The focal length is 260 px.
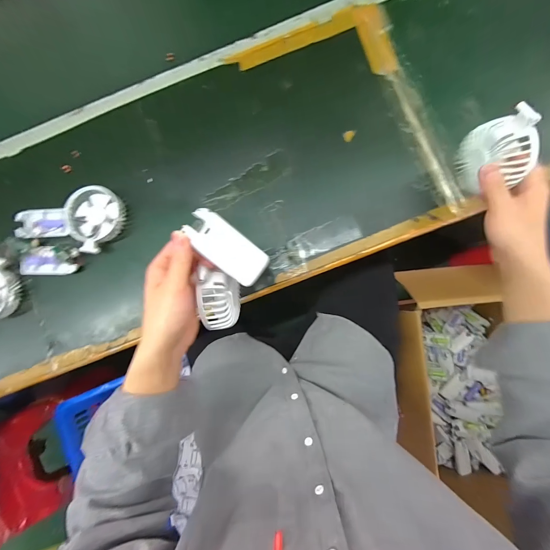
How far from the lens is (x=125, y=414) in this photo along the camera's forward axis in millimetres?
264

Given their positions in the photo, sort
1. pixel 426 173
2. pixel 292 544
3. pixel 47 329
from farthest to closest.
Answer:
1. pixel 47 329
2. pixel 426 173
3. pixel 292 544

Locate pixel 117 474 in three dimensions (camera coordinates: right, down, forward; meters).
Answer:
(-0.166, 0.210, 0.270)

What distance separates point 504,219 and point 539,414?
0.739 ft

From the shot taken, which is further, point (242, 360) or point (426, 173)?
point (242, 360)

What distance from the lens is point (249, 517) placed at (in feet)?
0.942

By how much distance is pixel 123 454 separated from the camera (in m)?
0.268

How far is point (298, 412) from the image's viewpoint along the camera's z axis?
41.5cm

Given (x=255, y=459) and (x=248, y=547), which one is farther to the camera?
(x=255, y=459)

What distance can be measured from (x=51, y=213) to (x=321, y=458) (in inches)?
23.41

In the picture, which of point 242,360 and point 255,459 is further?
point 242,360

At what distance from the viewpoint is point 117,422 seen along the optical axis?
0.872ft

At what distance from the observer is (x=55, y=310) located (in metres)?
0.469

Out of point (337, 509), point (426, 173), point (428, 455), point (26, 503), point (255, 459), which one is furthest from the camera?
point (26, 503)

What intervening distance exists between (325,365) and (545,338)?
0.308 m

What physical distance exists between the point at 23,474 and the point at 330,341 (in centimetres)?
92.9

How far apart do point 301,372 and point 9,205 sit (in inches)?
26.10

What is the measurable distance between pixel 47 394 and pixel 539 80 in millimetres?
1500

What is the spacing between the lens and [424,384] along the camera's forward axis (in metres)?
0.571

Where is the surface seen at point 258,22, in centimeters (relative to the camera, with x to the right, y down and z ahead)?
(-4.6, -72.7, 75.1)

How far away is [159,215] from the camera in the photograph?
1.552 feet

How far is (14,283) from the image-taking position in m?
0.439

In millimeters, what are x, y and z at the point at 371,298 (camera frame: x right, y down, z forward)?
(227, 56, 609)
